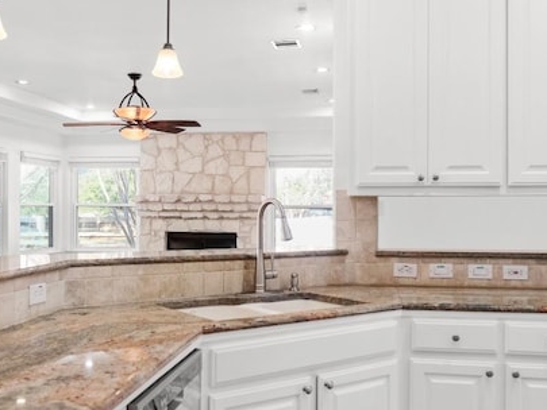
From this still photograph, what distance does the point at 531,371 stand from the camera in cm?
253

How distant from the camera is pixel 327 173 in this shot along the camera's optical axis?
8.48m

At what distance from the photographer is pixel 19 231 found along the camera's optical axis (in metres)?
7.80

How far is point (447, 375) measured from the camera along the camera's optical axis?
2.55 m

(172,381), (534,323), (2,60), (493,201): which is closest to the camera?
(172,381)

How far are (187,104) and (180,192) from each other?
1259 mm

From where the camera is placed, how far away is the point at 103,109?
832 centimetres

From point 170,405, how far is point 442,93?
1.90m

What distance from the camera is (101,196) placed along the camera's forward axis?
9082 millimetres

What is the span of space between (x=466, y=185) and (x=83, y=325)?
1817 mm

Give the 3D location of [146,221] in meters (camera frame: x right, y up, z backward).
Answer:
(-1.80, -0.24, -8.44)

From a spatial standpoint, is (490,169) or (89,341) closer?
(89,341)

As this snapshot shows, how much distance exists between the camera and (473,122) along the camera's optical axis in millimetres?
2829

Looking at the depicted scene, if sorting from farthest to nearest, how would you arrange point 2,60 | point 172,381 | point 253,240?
point 253,240
point 2,60
point 172,381

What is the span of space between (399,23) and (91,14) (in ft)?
7.93

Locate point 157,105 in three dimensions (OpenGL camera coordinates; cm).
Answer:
(-156, 133, -796)

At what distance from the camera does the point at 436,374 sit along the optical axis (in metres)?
2.55

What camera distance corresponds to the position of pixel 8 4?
4.01 metres

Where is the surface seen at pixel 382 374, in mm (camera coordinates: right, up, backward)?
(438, -682, -2488)

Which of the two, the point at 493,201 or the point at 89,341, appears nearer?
the point at 89,341

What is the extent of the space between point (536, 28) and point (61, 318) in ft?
7.89

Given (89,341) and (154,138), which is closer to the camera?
(89,341)

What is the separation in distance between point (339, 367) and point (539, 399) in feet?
2.78
